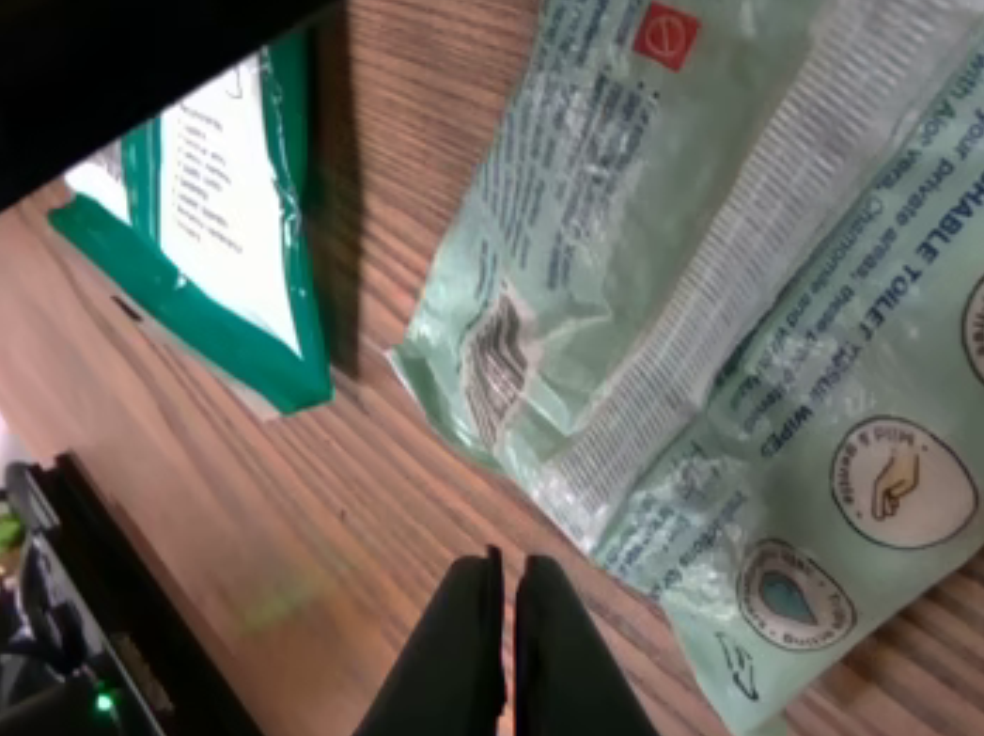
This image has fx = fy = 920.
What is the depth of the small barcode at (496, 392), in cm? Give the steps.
Real span ~ 2.1 cm
Edges: (496, 300), (496, 446)
Span in pixels = 446 - 300 = 146 px
Distance = focal length * real span / span in pixels = 920 * 2.1 / 146 = 13.2 cm
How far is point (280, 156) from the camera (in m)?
0.18
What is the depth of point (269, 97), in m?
0.17
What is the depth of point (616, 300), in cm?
10.1
